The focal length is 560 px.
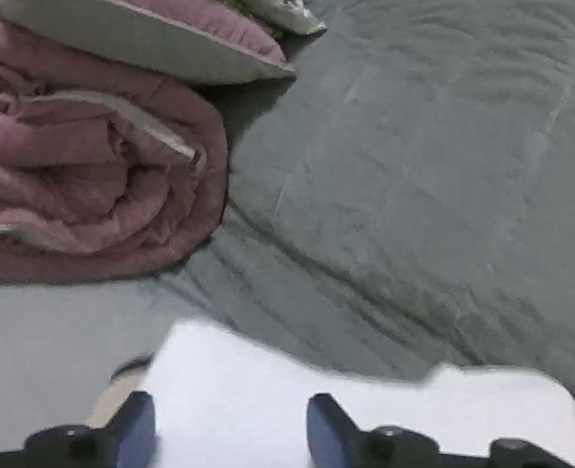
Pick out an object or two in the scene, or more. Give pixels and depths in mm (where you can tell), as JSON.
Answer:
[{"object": "grey quilted backrest", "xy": [535, 119], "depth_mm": 536}, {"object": "folded white garment", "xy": [355, 405]}]

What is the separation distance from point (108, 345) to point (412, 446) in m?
0.500

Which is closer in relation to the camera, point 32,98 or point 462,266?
point 462,266

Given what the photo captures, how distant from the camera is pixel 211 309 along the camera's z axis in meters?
0.709

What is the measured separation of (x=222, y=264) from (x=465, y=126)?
363mm

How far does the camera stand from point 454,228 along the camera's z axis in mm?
550

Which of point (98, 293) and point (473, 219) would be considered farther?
point (98, 293)

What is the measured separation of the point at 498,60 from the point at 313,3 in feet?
1.149

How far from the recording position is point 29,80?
0.615 metres

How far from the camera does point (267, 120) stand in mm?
777

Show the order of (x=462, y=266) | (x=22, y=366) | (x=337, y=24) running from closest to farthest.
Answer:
(x=22, y=366) < (x=462, y=266) < (x=337, y=24)

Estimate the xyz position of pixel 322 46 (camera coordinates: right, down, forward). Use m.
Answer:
(0.054, -0.271, 0.785)

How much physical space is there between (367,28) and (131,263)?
45.9 cm

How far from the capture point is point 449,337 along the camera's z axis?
1.713 ft

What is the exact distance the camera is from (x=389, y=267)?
0.581 metres

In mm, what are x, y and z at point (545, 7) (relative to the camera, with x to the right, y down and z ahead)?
(304, -265, 567)

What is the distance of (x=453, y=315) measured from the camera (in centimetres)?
52.1

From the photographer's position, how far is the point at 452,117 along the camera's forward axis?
0.603 metres
